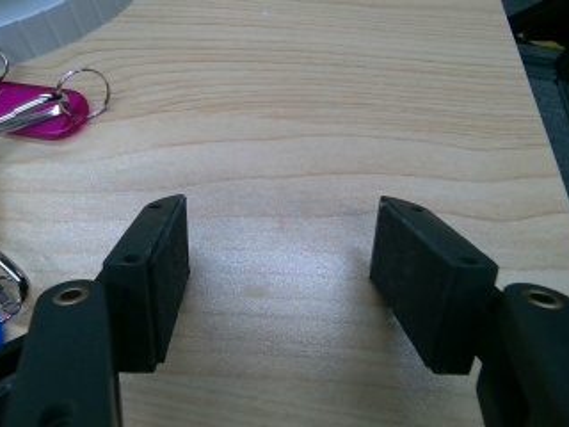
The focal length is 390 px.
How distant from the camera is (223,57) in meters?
0.150

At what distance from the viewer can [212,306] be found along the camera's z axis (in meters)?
0.102

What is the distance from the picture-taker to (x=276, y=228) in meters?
0.115

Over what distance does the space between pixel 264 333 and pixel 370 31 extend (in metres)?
0.131

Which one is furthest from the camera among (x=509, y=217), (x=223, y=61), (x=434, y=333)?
(x=223, y=61)

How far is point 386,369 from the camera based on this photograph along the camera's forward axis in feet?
0.325

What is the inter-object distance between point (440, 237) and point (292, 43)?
11.1 centimetres

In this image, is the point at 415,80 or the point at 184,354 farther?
the point at 415,80

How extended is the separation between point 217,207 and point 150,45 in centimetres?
8.1

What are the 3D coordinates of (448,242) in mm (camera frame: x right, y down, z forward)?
(30, 5, 74)

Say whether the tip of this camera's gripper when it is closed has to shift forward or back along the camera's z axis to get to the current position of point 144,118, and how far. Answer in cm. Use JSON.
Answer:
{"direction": "forward", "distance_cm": 1.9}

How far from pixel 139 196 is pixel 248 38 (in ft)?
0.271

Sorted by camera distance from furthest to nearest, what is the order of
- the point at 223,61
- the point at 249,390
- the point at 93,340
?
the point at 223,61 → the point at 249,390 → the point at 93,340

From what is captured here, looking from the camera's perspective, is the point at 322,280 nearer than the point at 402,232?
No

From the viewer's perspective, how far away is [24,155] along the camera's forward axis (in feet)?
0.395

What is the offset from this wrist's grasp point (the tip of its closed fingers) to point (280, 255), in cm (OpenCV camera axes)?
(0.0, 0.5, -0.2)

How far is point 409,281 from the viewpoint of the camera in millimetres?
81

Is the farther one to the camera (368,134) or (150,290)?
(368,134)

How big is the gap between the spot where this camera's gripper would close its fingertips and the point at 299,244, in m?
0.006

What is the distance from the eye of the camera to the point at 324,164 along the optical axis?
5.04 inches

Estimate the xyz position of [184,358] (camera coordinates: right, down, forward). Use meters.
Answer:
(-0.025, 0.037, 0.095)

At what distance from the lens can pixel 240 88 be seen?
0.467 ft

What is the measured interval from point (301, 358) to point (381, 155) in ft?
0.232

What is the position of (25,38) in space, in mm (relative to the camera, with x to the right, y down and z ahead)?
(-97, -66, 136)

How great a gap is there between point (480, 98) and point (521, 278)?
0.069 meters

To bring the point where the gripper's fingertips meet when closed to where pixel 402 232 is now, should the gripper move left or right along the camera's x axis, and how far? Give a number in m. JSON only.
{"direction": "right", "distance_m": 0.026}

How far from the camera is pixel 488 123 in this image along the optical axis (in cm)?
14.2
